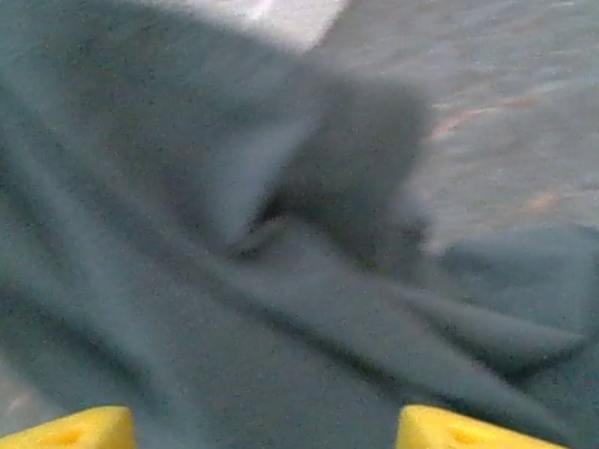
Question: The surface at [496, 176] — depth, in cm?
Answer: 41.6 cm

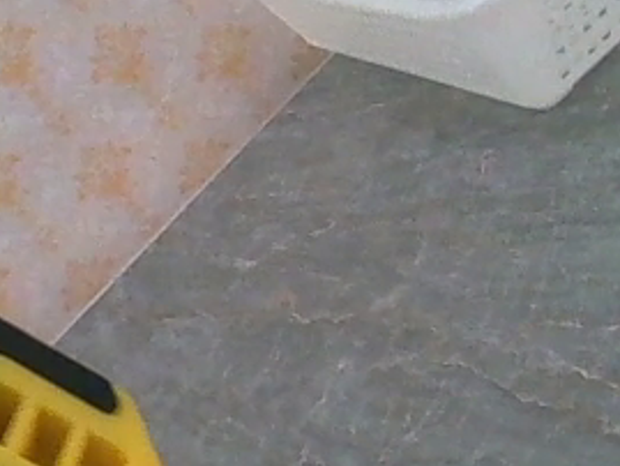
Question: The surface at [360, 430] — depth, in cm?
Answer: 44.3 cm

